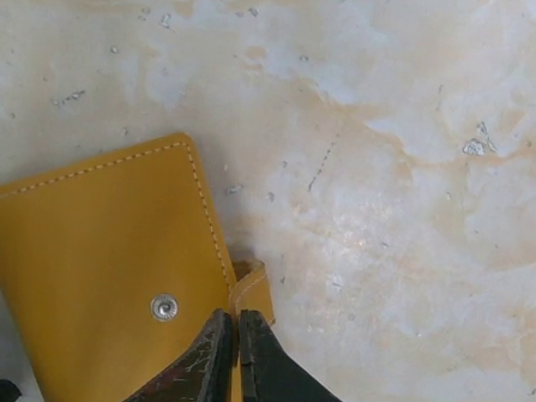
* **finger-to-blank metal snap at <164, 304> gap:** 3.5 centimeters
